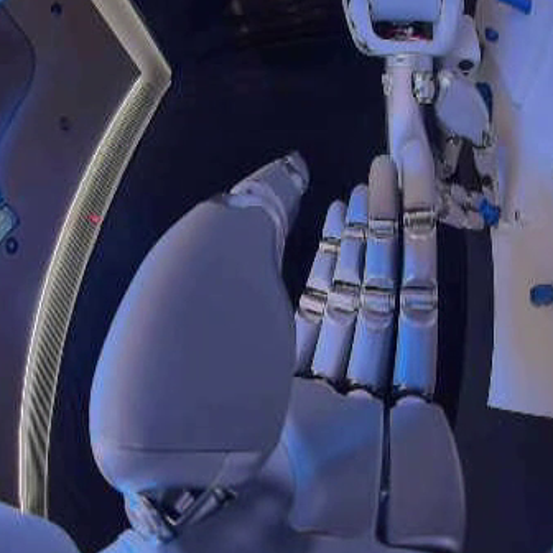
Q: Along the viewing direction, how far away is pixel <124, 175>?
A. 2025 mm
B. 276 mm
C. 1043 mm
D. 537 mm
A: C
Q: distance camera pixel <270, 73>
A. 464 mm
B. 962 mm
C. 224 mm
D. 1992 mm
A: B
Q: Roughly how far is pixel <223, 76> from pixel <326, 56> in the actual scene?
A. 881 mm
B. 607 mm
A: B
